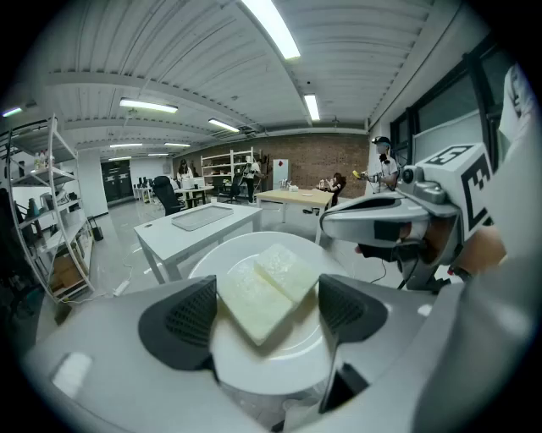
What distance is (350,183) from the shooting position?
320.6 centimetres

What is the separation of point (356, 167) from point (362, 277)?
3200 mm

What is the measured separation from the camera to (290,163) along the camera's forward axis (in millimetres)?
3577

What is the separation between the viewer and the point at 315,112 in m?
1.968

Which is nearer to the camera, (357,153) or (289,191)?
(289,191)

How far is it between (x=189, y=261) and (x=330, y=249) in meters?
1.710

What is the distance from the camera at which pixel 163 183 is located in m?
1.450

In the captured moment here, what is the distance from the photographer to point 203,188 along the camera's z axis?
229.3 centimetres

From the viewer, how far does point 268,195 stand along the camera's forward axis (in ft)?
4.716

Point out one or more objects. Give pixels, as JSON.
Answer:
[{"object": "plate", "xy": [255, 246]}, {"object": "food", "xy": [271, 288]}]

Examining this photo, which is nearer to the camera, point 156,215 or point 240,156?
point 156,215

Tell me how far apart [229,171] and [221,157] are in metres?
0.640

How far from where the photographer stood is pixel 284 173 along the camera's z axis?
3387 millimetres

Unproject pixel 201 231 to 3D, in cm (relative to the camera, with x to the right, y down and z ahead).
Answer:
(-31.2, 7.0, 53.4)

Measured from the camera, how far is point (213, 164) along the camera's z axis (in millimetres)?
4586

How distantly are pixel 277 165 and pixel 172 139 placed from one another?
4.326 meters

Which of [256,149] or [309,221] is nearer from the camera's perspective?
[309,221]

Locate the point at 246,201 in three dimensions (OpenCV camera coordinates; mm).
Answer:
(-719, -439, 3880)
